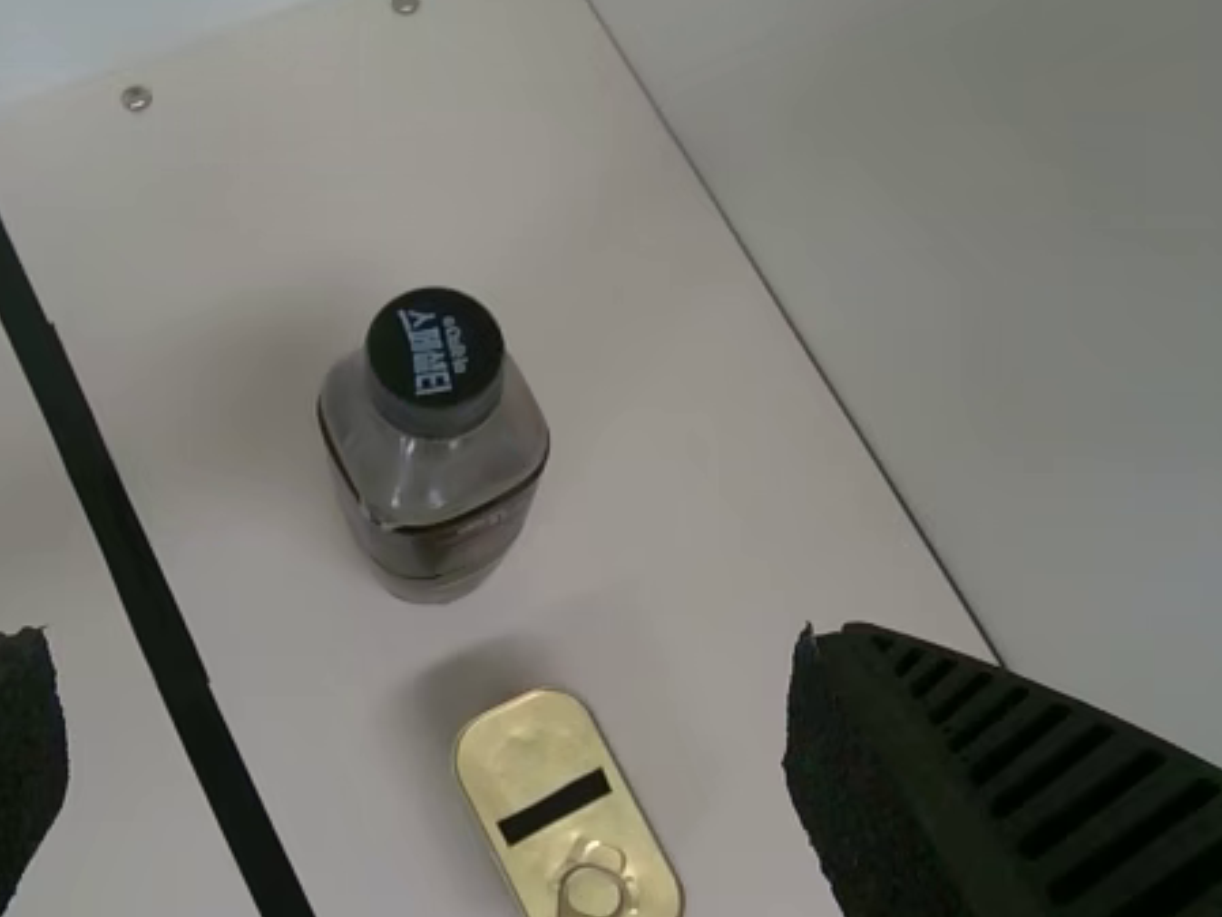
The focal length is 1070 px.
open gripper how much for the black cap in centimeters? 3.7 centimetres
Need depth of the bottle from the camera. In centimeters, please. 29.7 centimetres
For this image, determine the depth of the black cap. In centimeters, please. 29.7 centimetres
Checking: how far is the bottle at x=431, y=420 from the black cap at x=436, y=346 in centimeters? 2.0 centimetres
